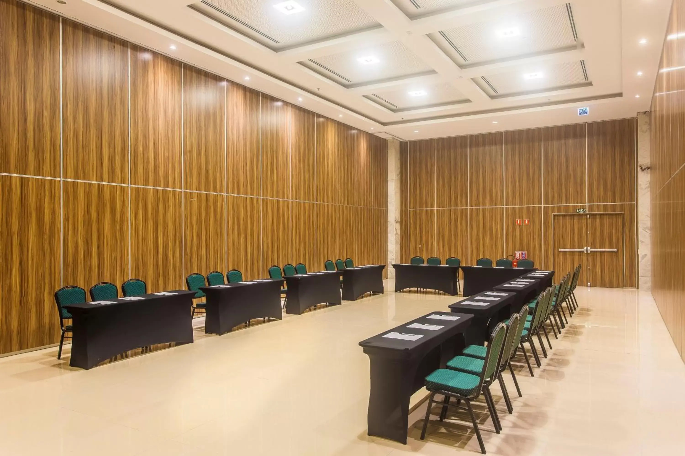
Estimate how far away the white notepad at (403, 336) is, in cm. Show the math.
Edge pixels: (385, 334), (420, 338)
True span: about 28.8 cm
Span in the image = sqrt((420 - 385)^2 + (338 - 334)^2) = 35 px
Focal length: about 470 px
Depth = focal length * true span / span in the image = 470 * 28.8 / 35 = 386.7 cm
